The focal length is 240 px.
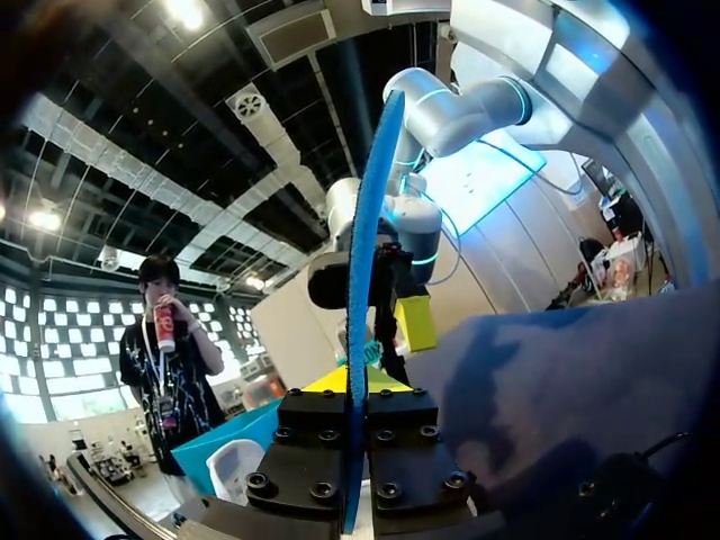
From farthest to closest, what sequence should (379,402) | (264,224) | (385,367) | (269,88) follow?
(264,224) > (269,88) > (385,367) > (379,402)

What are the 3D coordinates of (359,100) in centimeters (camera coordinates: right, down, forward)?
(2.7, -383.0, 418.3)

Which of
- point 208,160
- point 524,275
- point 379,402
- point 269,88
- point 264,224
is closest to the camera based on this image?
point 379,402

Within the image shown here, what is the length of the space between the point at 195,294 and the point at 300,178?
5.159 m

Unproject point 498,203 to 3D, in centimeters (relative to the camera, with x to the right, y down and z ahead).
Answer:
(109.0, -56.3, 155.2)

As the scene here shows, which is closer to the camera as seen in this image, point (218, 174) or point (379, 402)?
point (379, 402)

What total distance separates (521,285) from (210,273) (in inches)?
301.62

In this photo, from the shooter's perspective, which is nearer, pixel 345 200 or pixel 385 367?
pixel 385 367

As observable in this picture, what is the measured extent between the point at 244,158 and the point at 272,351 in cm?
417.9

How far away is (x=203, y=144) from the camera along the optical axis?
3.767 m

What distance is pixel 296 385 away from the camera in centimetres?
245.5

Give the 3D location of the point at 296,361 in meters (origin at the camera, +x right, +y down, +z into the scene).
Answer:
(-0.692, 0.963, 2.486)

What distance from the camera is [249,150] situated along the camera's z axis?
14.295 feet

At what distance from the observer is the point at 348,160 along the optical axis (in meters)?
5.812

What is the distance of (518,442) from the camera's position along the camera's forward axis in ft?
0.521

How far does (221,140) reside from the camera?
381.0 cm

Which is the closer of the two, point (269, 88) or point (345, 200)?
point (345, 200)

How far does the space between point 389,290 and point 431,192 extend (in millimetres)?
1895

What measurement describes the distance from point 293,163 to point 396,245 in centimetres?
575.3

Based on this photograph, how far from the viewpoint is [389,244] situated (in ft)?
0.720

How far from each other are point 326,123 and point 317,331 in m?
4.688

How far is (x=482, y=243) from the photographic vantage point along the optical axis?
78.30 inches

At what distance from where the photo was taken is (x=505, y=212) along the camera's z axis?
199.4cm
